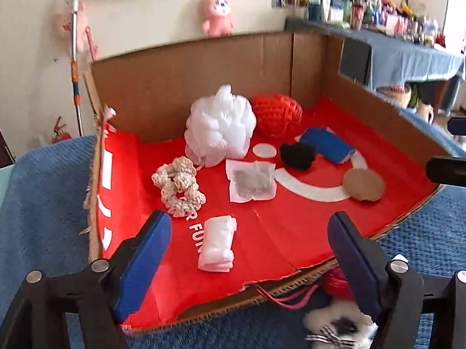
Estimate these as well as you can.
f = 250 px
If the cardboard tray at (209, 83) is the reference, is the white folded cloth at (218, 243) closer to the camera or farther away? -> closer
Which vertical direction in the frame gets the cardboard tray at (209, 83) over to the white folded cloth at (218, 243)? -> down
Does the white folded cloth at (218, 243) come in narrower than 1 centimeter? -> no
